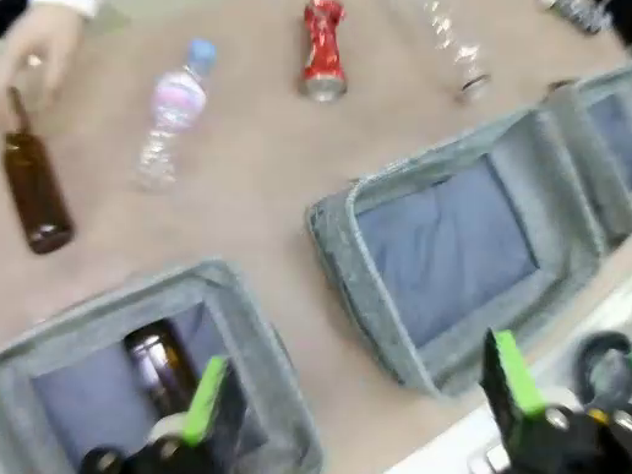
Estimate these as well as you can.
Of the black-and-silver crushed can near <570, 5> and the shiny red crushed metal can near <323, 48>, which has the smaller depth?
The shiny red crushed metal can.
What distance is there between the black-and-silver crushed can near <570, 5> and the smooth pinkish-brown tabletop near <254, 170>?
645mm.
How long would a straight line from the shiny red crushed metal can near <323, 48> to the surface at <508, 343> be?
439mm.
The surface at <28, 354> from the surface at <358, 297>, distance?
331mm.
Judge whether the smooth pinkish-brown tabletop near <254, 170> lies more than 1000mm away from the camera.
No.
From the camera, how far is the surface at <401, 170>?
395mm.
What's the z-distance of the surface at <358, 297> from the camera?
403mm.
